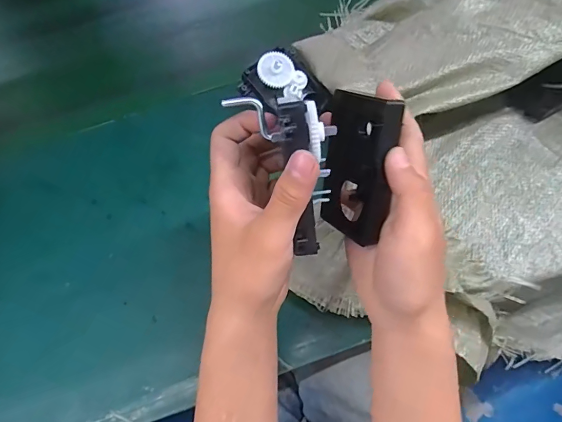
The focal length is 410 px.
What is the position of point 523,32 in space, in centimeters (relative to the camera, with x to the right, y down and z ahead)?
(24.0, -17.6, 40.5)

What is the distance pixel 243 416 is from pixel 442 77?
14.01 inches

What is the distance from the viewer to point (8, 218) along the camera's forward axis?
0.442 m

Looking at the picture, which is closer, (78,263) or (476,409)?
(78,263)

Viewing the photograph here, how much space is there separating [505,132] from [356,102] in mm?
253

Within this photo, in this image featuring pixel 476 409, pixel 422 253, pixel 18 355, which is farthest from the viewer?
pixel 476 409

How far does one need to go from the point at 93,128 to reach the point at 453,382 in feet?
1.519

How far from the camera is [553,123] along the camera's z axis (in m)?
0.462

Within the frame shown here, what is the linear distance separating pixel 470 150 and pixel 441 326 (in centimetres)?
25.7

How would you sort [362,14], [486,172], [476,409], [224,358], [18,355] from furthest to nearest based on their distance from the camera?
[476,409] → [362,14] → [486,172] → [18,355] → [224,358]

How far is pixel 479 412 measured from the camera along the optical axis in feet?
3.212

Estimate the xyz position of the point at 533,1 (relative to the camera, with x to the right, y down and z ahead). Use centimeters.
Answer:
(25.8, -21.3, 41.9)

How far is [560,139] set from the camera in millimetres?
456

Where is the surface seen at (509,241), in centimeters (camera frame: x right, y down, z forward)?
(22.8, 3.0, 40.8)

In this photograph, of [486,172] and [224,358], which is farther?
[486,172]

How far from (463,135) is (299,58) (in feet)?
0.697

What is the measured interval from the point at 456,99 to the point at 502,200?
0.384 ft

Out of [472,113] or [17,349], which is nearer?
[17,349]

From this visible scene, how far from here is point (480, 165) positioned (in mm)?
447

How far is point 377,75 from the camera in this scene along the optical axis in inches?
16.87

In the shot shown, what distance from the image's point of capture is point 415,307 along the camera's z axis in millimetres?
251

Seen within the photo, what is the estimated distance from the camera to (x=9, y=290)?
1.367ft

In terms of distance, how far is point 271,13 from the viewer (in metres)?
0.574
